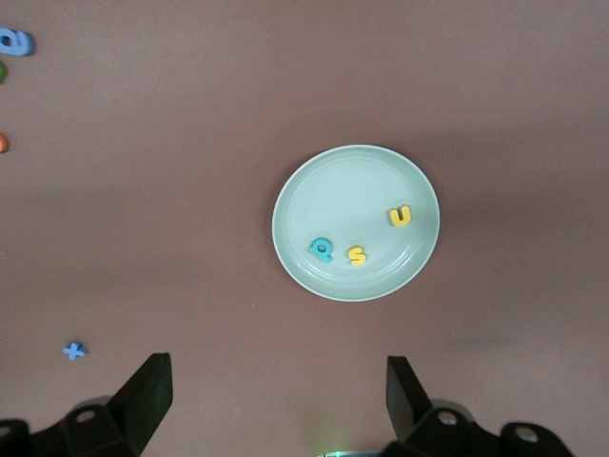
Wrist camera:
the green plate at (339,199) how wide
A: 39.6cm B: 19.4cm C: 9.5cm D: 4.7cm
B

